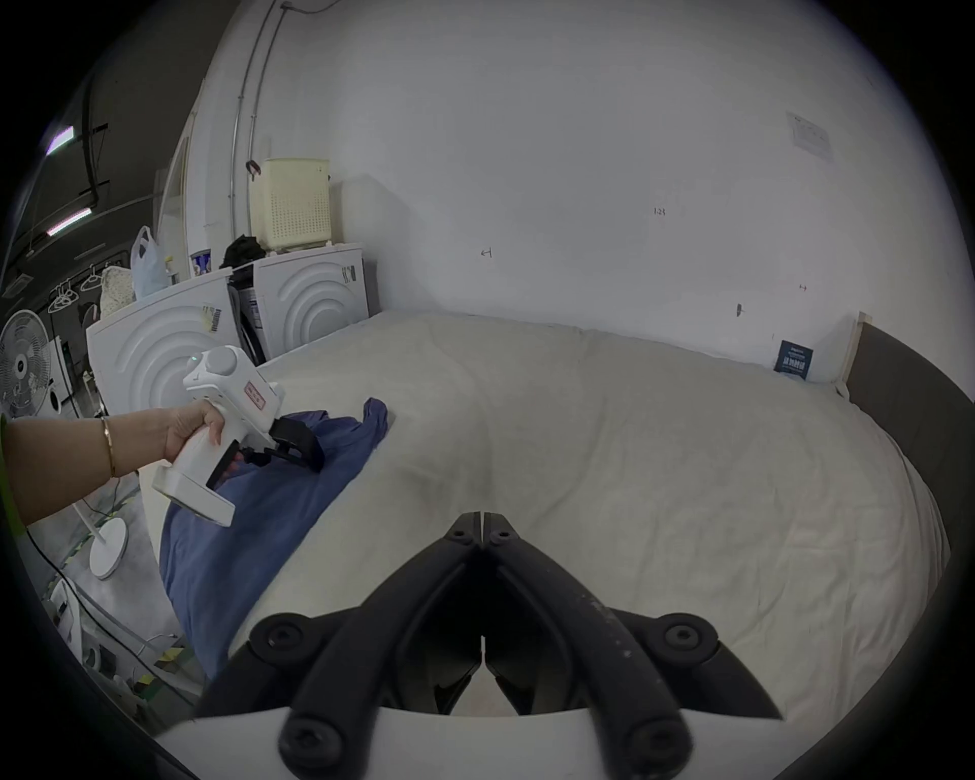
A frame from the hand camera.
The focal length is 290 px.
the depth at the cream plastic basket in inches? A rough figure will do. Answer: 37
